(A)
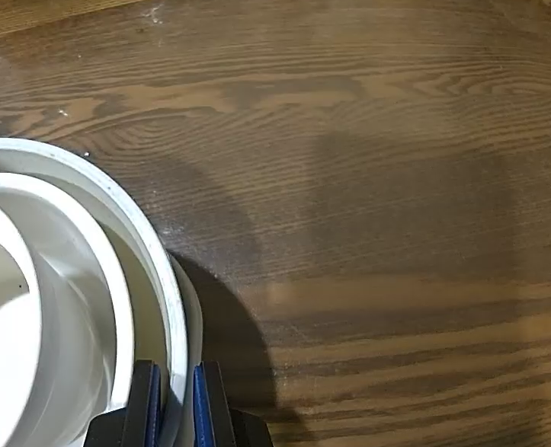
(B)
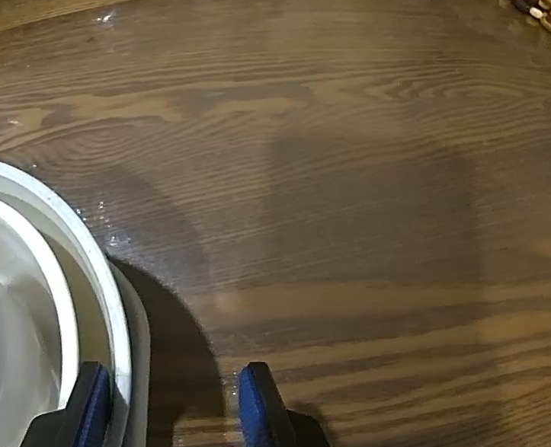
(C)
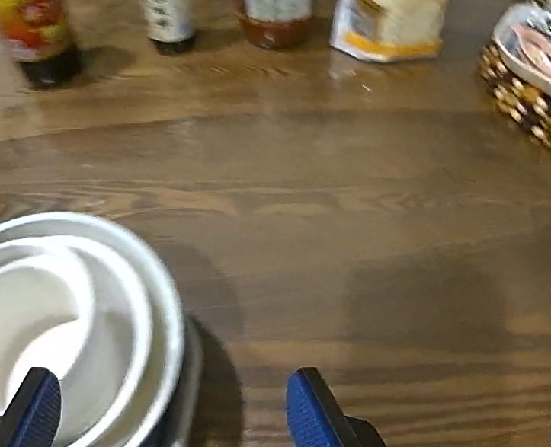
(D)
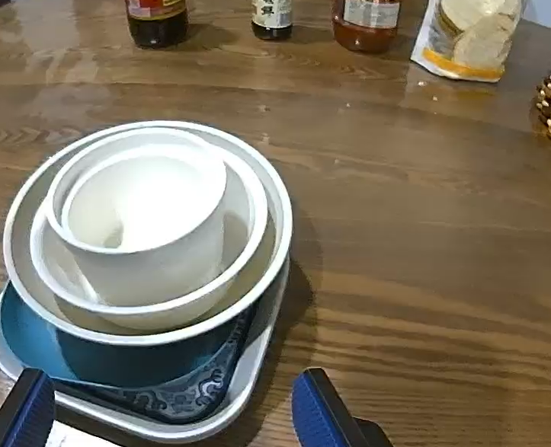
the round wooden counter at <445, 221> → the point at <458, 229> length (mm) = 11
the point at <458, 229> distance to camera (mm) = 316
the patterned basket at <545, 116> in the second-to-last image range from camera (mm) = 350
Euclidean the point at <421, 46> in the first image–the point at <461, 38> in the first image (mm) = 31
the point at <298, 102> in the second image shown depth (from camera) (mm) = 229
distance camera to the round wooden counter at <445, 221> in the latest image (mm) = 320
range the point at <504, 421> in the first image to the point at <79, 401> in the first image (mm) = 161
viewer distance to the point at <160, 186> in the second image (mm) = 202
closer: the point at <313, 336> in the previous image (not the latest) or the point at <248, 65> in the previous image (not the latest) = point at <313, 336> in the previous image (not the latest)
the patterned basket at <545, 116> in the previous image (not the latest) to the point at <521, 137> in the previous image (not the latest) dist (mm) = 32
